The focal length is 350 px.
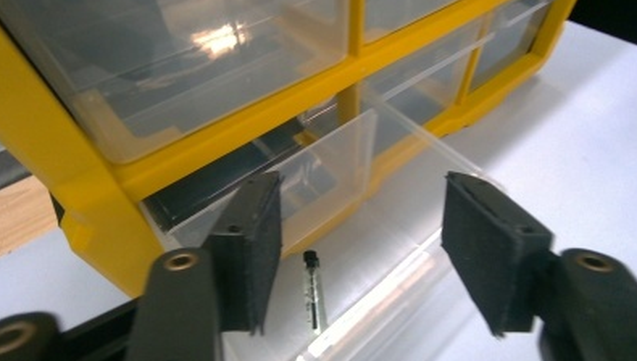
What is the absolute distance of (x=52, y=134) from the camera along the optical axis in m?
0.10

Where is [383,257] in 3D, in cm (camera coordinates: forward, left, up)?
(23.3, -4.3, -5.1)

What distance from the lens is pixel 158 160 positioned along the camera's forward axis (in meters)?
0.13

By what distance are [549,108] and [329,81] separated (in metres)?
0.26

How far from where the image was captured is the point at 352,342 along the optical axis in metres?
0.20

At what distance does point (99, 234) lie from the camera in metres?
0.12

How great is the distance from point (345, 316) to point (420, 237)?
75mm

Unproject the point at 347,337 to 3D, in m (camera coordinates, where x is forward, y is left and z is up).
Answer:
(0.202, -0.017, -0.091)

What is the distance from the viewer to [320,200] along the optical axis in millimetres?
203

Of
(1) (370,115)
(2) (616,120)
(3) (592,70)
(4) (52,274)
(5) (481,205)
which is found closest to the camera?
(5) (481,205)

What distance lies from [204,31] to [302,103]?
0.06 metres

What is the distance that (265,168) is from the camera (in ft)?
0.82

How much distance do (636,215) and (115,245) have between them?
326 millimetres

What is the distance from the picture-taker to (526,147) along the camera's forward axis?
291 mm

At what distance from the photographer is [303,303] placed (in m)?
0.21

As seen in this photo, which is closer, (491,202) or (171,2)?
(491,202)

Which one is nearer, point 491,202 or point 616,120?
point 491,202

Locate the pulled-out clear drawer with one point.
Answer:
[339,179]
